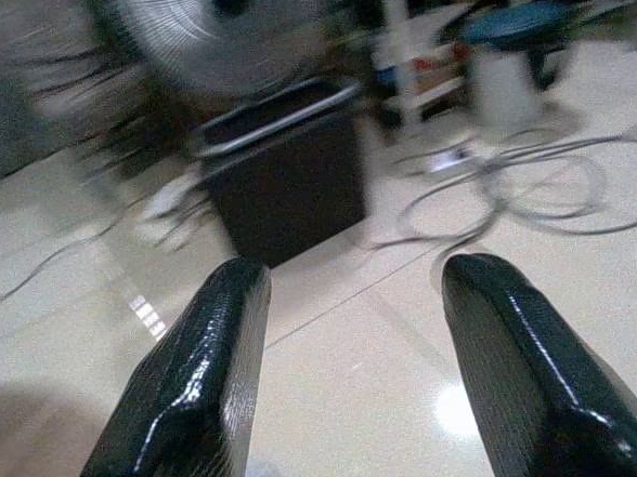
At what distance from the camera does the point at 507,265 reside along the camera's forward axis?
8.8 centimetres

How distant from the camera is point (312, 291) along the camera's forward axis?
1.01 metres

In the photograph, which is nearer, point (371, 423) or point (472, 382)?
point (472, 382)

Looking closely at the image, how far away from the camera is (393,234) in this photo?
108.8cm

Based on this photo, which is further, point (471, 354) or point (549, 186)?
point (549, 186)

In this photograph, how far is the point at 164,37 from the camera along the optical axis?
887 mm

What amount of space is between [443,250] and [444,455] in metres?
0.45

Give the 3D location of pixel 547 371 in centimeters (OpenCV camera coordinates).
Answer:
(3.2, 1.9, 6.1)

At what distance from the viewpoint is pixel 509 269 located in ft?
0.28

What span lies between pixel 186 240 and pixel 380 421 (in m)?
0.80

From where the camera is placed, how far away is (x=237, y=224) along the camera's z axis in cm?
100.2

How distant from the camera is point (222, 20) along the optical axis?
0.89 meters

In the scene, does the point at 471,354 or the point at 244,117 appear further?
the point at 244,117

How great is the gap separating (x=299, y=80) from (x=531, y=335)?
3.494 ft

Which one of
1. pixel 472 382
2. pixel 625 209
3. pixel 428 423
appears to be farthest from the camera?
pixel 625 209

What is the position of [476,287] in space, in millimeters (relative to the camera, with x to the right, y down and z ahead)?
(30, 9, 83)

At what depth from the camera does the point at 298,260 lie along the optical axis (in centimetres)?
110.4

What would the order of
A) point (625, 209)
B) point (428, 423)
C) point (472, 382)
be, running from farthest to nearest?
point (625, 209) → point (428, 423) → point (472, 382)

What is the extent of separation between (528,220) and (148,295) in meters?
0.95

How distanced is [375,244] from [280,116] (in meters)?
0.38

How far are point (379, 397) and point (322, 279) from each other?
0.33 metres

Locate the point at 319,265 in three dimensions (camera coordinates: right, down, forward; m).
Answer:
(0.001, 0.066, 1.069)

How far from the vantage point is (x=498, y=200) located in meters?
1.08
